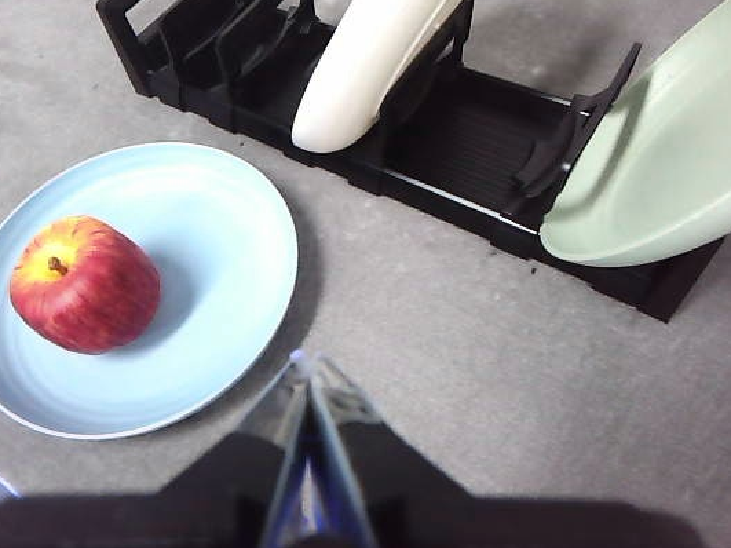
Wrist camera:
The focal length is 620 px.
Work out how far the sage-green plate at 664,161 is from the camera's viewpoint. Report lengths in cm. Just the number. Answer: 33.5
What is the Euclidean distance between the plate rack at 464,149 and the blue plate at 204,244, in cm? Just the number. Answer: 18.1
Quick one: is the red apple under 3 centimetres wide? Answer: No.
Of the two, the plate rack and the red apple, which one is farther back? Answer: plate rack
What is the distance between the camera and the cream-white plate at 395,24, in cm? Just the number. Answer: 26.6
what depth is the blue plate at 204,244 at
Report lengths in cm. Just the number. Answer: 39.2
